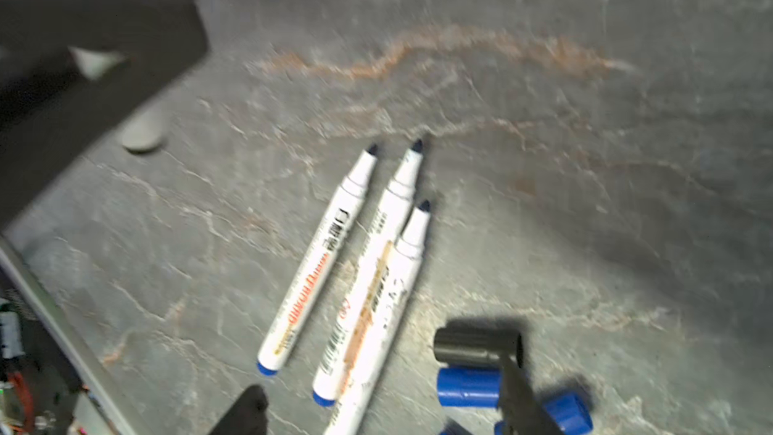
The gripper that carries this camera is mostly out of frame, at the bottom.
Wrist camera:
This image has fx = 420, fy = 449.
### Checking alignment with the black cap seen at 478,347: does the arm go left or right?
right

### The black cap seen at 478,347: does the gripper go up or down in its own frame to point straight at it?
down

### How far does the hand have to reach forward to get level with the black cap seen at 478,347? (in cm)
5.6 cm

